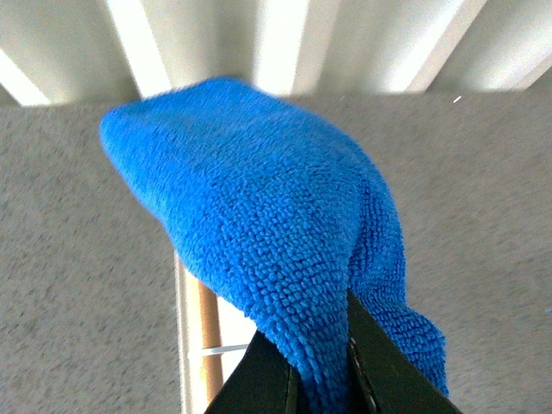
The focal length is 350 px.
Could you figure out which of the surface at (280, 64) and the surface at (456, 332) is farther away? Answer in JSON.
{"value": "surface at (280, 64)"}
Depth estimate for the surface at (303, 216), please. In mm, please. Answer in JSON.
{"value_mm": 84}
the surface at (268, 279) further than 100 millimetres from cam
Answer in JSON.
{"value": false}
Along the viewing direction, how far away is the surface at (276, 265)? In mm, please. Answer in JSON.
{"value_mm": 74}
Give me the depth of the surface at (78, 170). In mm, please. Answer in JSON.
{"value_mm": 365}
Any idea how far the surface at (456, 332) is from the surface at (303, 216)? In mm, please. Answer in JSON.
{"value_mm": 309}
